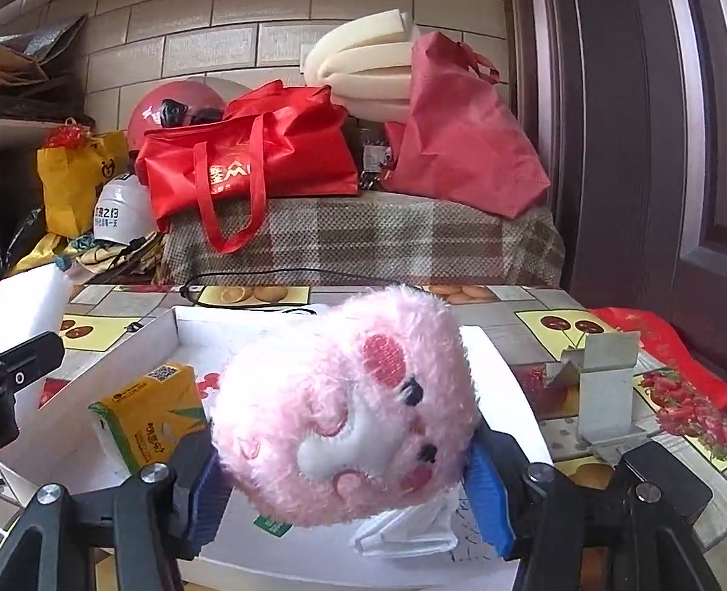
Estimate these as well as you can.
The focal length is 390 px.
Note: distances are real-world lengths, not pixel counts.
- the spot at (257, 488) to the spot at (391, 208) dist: 55 centimetres.
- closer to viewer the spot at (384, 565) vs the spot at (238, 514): The spot at (384, 565).
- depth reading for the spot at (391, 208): 59 centimetres.
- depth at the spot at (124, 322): 39 centimetres.
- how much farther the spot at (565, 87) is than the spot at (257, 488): 49 centimetres.
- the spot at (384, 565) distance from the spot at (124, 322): 39 centimetres.
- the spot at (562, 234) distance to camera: 65 centimetres.
